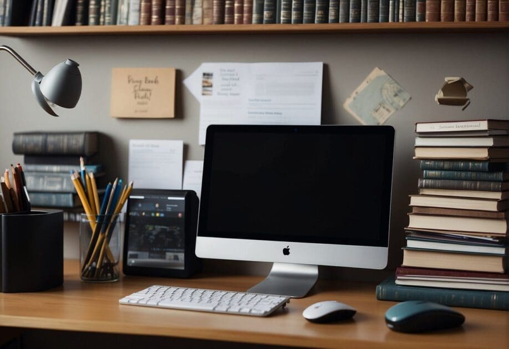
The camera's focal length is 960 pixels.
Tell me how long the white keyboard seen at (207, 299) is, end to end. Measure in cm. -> 39.0 cm
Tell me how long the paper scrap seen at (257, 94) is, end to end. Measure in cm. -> 36.3 cm
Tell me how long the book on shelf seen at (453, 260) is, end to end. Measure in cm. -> 24.9 cm
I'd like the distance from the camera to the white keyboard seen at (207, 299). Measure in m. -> 2.274 m
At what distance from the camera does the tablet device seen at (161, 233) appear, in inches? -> 103.9 in
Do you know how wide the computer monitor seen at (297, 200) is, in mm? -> 493 mm
